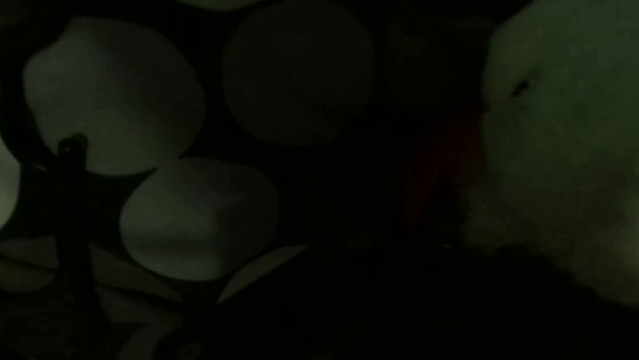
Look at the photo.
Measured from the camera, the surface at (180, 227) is 149 millimetres away.
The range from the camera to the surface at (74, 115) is 124 millimetres.
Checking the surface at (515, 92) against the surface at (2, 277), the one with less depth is the surface at (515, 92).
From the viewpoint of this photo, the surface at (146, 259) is 154 millimetres away.
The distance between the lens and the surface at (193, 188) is 143 millimetres.
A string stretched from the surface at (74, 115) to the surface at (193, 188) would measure 41 millimetres.
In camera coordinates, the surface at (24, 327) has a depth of 164 millimetres.
